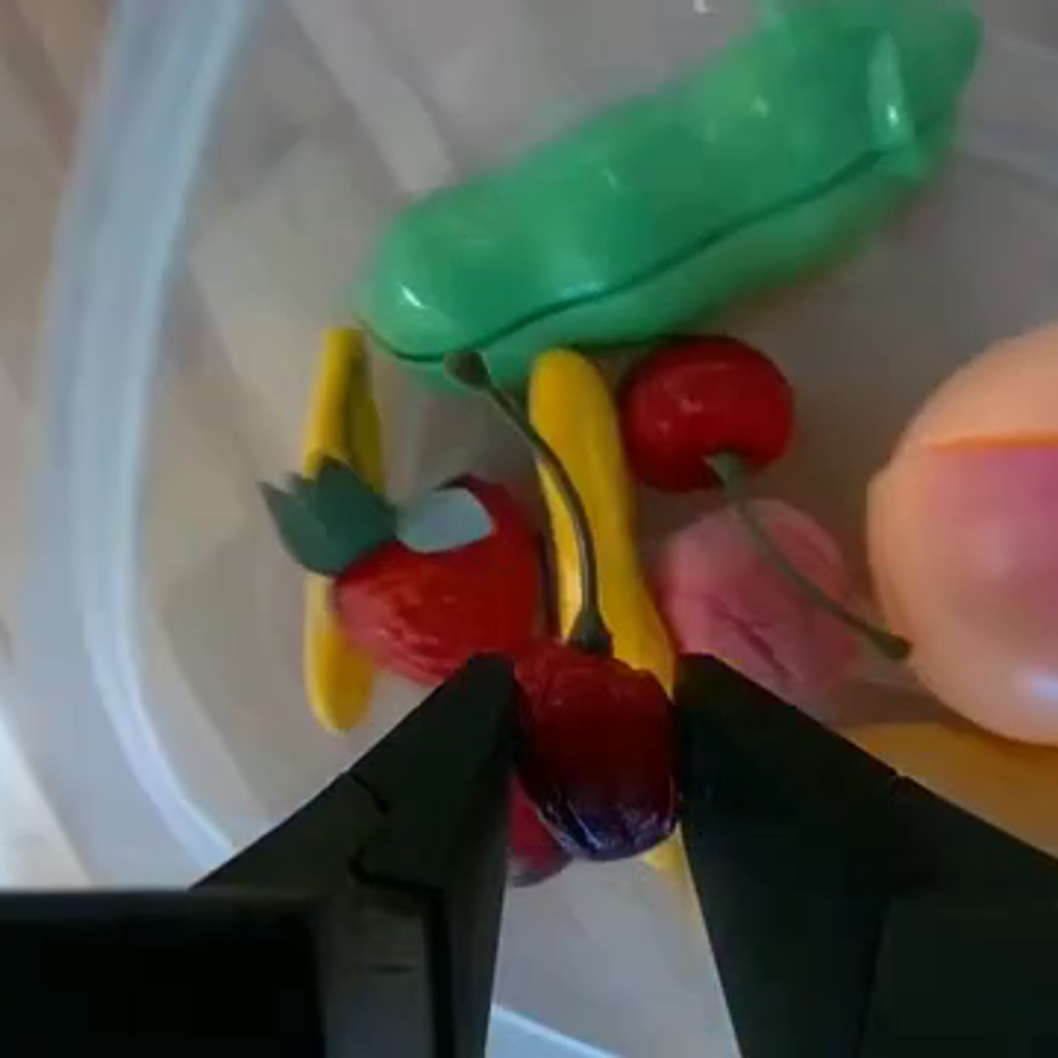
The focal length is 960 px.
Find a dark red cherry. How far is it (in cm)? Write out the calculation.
Location: (592, 745)
Edges: (593, 653), (605, 858)
Apparent size = √((605 − 593)² + (858 − 653)²) = 205 px
True size ≈ 2.1 cm
Distance from the camera = focal length × true size ÷ apparent size = 960 × 2.1 ÷ 205 = 9.8 cm
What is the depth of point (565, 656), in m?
0.102
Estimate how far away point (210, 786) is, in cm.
18.0
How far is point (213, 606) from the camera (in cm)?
17.6
